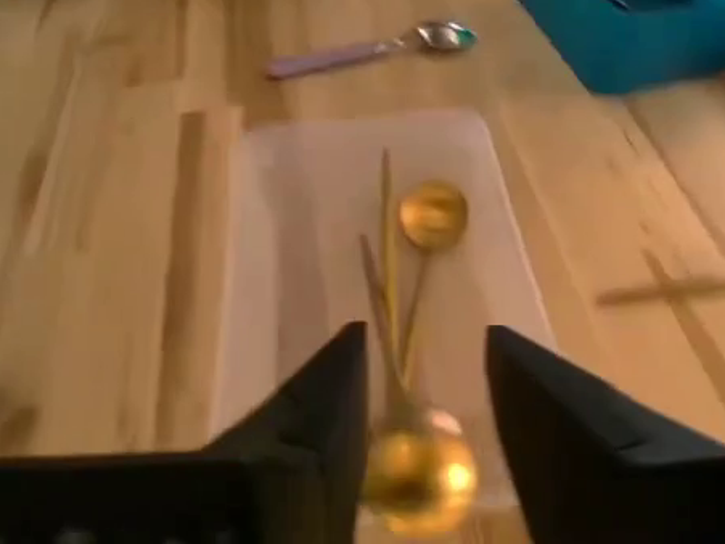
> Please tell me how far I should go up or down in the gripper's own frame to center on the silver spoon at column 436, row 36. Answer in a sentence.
The TCP, moving up or down in gripper coordinates to center on the silver spoon at column 436, row 36, needs to go 7.3 centimeters up.
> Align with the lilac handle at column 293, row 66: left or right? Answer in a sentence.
With respect to the fingers, the lilac handle at column 293, row 66 is located on the left.
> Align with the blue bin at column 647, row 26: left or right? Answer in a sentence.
With respect to the fingers, the blue bin at column 647, row 26 is located on the right.
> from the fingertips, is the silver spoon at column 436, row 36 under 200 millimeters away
No.
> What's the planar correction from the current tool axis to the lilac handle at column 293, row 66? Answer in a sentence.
To line the gripper up with the lilac handle at column 293, row 66 in its own frame, it should move 8.7 centimeters left and 5.0 centimeters up.
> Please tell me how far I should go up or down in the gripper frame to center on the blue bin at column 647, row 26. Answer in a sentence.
The up/down offset of the blue bin at column 647, row 26 from the tool axis, in the gripper's own frame, is 7.5 centimeters up.
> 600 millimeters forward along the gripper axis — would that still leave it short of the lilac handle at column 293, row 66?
No.
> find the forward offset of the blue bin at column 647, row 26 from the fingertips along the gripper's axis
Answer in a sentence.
In the pointing direction, the distance still to close between the jaws and the blue bin at column 647, row 26 is 25.4 centimeters.
